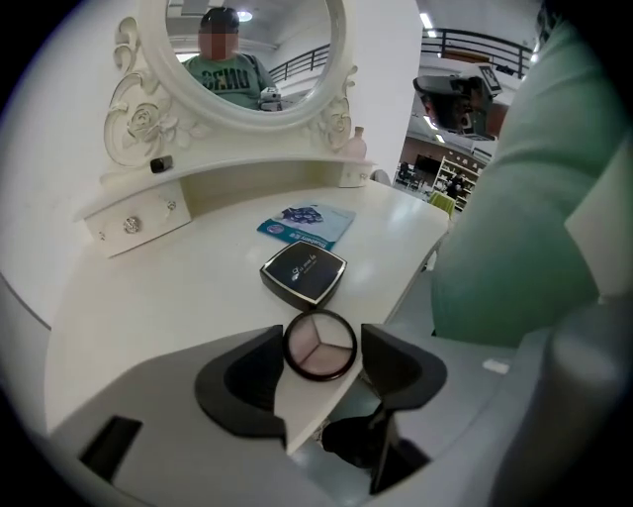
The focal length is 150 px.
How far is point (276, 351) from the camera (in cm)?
7.7
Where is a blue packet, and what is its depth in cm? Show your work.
Pixel: (308, 225)
Edge pixels: (271, 217), (345, 230)
Size in the image = √((345 − 271)² + (230 − 217)²) = 75 px
Actual size ≈ 12.5 cm
Distance = focal length × actual size ÷ size in the image = 150 × 12.5 ÷ 75 = 25.0 cm
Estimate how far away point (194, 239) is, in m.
0.181
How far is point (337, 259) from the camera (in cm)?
15.0
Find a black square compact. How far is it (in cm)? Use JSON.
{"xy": [304, 272], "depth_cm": 13.3}
